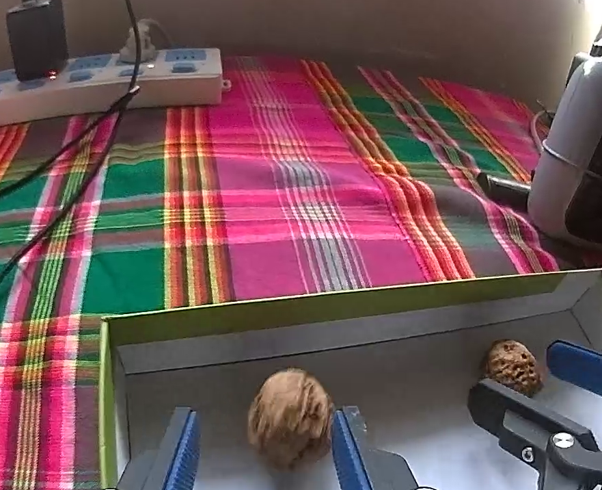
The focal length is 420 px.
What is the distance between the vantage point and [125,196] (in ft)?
0.703

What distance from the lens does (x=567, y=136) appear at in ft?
0.704

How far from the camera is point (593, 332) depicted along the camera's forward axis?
0.191 m

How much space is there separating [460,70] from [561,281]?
434 mm

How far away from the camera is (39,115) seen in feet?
0.895

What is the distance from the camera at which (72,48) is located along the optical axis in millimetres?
377

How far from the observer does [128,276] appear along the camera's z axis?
174 millimetres

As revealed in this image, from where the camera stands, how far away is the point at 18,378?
0.131 m

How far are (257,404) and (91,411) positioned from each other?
0.204ft

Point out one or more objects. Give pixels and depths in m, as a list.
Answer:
- white power strip (87,85): 0.272 m

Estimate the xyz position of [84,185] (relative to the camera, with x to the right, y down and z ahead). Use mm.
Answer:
(-122, -38, 218)

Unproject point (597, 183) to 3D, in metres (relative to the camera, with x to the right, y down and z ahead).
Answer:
(0.185, -0.046, 0.215)

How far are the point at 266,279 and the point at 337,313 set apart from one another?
0.048 m

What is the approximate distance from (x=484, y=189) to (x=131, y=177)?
0.236 metres

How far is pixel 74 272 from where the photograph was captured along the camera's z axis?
172 mm

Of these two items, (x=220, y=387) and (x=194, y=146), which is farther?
(x=194, y=146)

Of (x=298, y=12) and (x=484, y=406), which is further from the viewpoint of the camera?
(x=298, y=12)

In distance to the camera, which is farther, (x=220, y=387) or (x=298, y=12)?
(x=298, y=12)
